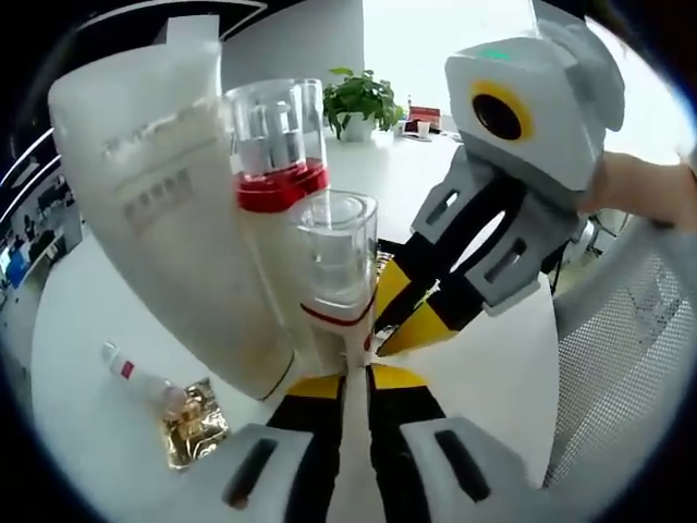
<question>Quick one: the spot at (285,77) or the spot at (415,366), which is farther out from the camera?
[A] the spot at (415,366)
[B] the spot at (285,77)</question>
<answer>B</answer>
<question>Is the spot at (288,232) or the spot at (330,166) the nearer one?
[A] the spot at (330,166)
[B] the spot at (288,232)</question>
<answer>B</answer>
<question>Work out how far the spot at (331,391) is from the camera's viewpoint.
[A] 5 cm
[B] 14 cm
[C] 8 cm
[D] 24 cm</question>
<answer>C</answer>
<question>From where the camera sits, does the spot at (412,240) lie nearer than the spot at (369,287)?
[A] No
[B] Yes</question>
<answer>A</answer>
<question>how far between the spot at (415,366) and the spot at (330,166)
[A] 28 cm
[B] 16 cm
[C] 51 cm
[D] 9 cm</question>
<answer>C</answer>
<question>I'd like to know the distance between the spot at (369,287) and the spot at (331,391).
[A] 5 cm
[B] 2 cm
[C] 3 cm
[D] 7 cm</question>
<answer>A</answer>
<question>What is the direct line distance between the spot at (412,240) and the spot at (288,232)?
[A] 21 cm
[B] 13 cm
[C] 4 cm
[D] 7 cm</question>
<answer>D</answer>
